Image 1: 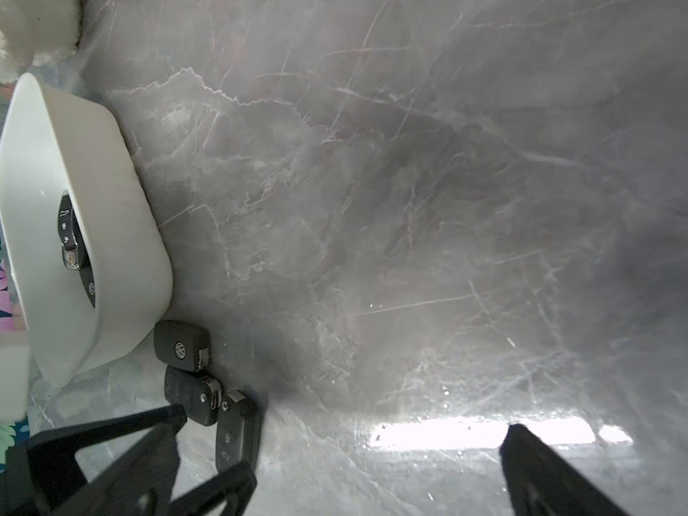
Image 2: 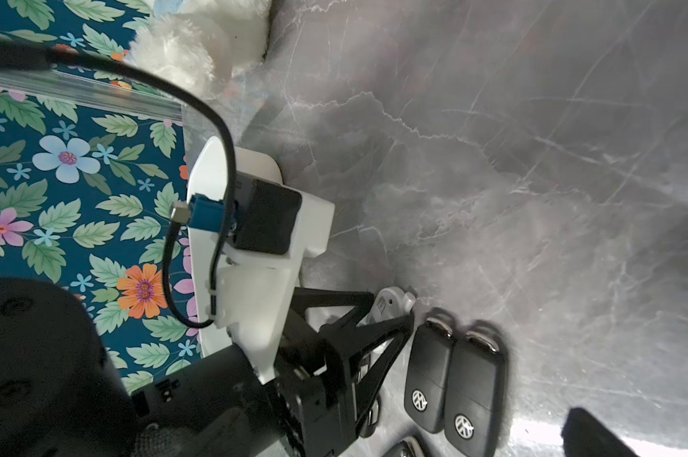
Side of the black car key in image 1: left.
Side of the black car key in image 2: right.
